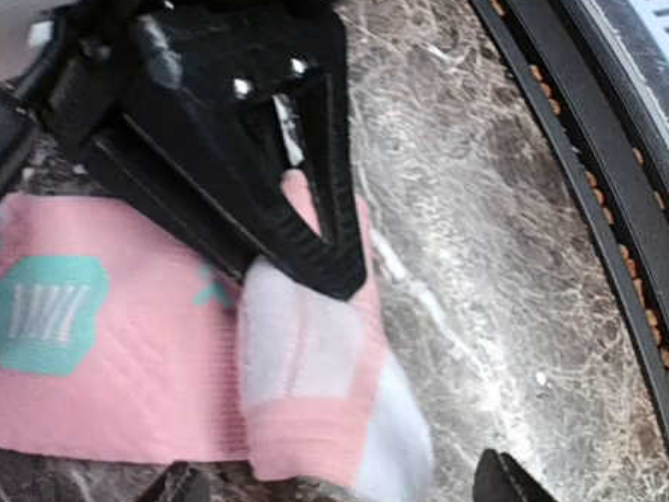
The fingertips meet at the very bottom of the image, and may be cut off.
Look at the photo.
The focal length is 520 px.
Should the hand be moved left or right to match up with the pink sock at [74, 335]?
Left.
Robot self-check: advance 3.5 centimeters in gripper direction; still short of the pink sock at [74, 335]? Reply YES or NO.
YES.
